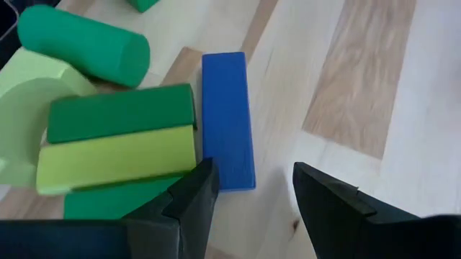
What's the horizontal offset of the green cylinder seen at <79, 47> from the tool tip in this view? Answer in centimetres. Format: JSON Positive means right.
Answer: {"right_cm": -8.4}
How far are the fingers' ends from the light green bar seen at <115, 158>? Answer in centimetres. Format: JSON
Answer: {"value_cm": 6.4}
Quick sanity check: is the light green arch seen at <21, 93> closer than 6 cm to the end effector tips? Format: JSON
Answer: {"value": false}
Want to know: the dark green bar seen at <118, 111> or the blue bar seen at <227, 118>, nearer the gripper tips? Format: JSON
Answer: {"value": "blue bar"}
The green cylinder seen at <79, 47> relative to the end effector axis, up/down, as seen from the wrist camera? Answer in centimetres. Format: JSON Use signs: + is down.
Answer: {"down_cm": -5.4}
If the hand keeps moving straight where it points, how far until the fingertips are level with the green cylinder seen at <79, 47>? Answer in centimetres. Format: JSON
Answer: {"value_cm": 2.2}
